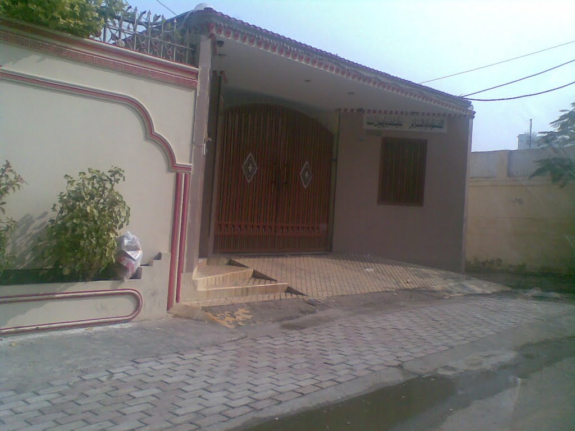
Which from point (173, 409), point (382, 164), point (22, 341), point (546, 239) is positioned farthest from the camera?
point (546, 239)

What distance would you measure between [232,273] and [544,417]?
19.0 ft

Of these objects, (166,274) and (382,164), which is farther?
(382,164)

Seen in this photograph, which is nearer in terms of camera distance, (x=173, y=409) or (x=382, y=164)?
(x=173, y=409)

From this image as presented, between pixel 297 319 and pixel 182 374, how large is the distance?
2740 mm

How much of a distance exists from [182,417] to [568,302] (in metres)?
9.24

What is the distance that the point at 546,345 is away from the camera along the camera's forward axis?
22.6ft

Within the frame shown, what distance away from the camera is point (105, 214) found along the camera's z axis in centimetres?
616

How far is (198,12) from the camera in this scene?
25.0 feet

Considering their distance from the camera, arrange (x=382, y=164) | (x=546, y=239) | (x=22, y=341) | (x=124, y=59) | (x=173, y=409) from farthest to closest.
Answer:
(x=546, y=239) > (x=382, y=164) > (x=124, y=59) > (x=22, y=341) > (x=173, y=409)

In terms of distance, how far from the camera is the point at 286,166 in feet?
39.2

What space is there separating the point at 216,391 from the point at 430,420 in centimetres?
191

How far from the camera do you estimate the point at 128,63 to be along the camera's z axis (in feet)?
22.3

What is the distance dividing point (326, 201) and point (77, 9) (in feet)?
25.9

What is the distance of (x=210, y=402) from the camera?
4.42 meters

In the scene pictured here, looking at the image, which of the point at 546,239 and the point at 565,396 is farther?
the point at 546,239

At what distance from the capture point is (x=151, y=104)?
7.07 meters

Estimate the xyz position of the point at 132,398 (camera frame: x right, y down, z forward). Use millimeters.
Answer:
(-1347, 1592, 4414)

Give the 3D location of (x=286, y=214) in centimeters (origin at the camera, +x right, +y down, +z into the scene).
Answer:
(-2, -3, 1193)

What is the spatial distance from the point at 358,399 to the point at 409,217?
357 inches

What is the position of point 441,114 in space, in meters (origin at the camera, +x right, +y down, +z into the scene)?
(3.99, -2.61, 13.11)

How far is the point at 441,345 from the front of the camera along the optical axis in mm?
6527

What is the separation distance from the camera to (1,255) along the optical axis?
5629 millimetres
